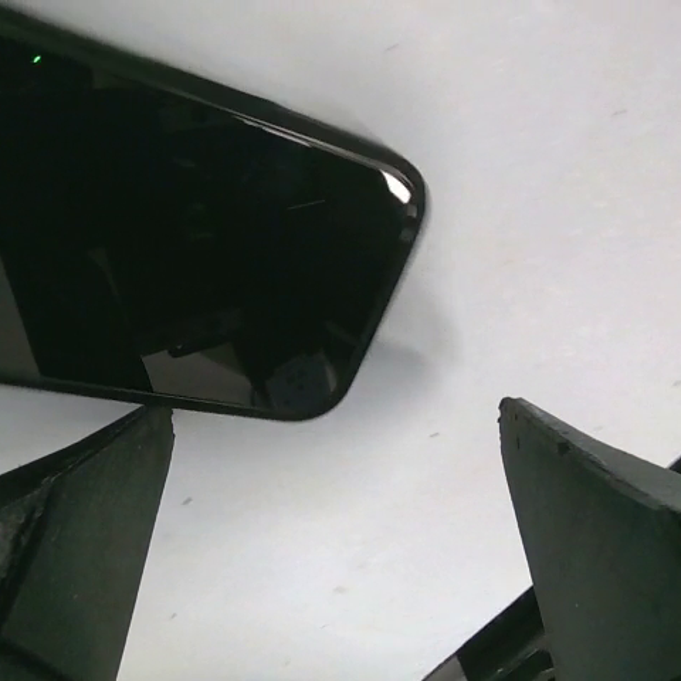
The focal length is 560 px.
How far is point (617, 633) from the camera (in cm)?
8.5
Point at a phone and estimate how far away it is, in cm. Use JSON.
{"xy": [117, 226], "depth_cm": 11.8}
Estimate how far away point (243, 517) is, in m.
0.179
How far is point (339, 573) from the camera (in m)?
0.210
